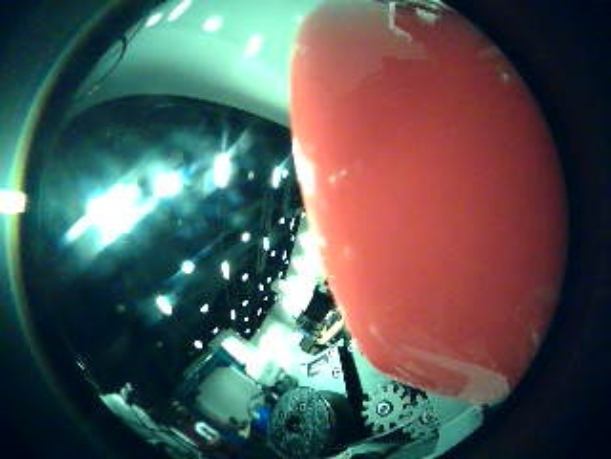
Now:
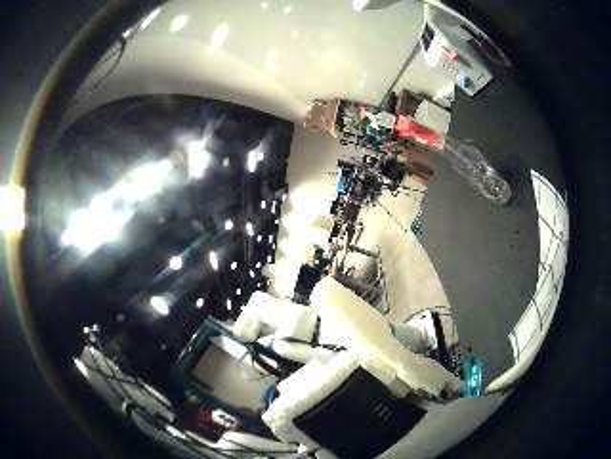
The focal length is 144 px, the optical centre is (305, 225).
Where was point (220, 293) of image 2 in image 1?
[227, 302]
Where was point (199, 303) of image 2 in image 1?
[204, 308]
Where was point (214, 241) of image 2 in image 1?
[229, 251]
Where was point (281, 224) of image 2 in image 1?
[297, 241]
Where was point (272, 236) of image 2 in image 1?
[286, 252]
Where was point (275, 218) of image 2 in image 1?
[292, 235]
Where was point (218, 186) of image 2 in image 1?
[240, 198]
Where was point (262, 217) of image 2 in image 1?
[279, 232]
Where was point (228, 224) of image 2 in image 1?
[245, 235]
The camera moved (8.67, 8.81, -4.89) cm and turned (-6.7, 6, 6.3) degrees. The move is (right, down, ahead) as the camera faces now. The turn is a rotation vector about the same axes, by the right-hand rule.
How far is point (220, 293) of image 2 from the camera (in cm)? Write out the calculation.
In image 1: (227, 302)
Lens distortion: too large to triangulate
Depth: about 398.8 cm
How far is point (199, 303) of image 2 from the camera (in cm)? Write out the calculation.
In image 1: (204, 308)
Lens distortion: too large to triangulate
Depth: about 318.0 cm
